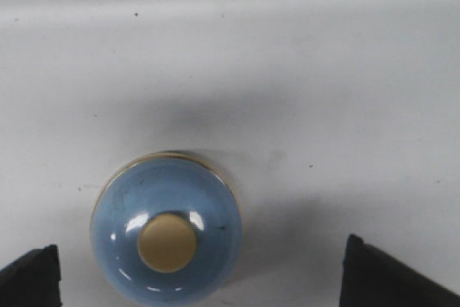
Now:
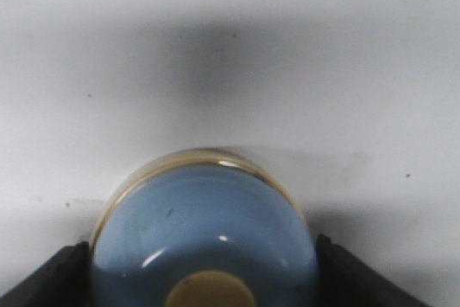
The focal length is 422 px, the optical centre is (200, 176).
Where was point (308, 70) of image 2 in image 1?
[240, 97]
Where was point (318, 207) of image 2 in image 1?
[252, 189]
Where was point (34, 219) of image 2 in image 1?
[56, 200]
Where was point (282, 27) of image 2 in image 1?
[222, 69]
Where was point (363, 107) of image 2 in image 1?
[278, 120]
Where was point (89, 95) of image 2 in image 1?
[94, 115]
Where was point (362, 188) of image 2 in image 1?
[281, 174]
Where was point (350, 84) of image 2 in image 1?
[269, 105]
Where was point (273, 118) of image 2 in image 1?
[218, 128]
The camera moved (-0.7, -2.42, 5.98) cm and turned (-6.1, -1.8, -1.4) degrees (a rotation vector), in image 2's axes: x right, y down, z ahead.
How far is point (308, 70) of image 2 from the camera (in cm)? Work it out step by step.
Match in image 1: (240, 97)
Lens distortion: small
Corrected for the turn = (240, 97) rotated by (6.1, 1.8, 1.4) degrees = (257, 50)
Parallax in x = 257 - 308 = -51 px
Pixels from centre = 257 - 200 = 57 px
Depth = (focal length * move right - pixels from centre * move ahead) / parallax = (422 * (-0.7) - 57 * 5.98) / (-51) = (-295.4 - 340.86) / (-51) = -636.26 / (-51) = 12.5 cm
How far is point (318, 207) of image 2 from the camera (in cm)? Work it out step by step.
Match in image 1: (252, 189)
Lens distortion: small
Corrected for the turn = (252, 189) rotated by (6.1, 1.8, 1.4) degrees = (266, 145)
Parallax in y = 145 - 207 = -62 px
Pixels from centre = 145 - 176 = -31 px
Depth = (focal length * move down - pixels from centre * move ahead) / parallax = (422 * (-2.42) - (-31) * 5.98) / (-62) = (-1021.24 - (-185.38)) / (-62) = -835.86 / (-62) = 13.5 cm
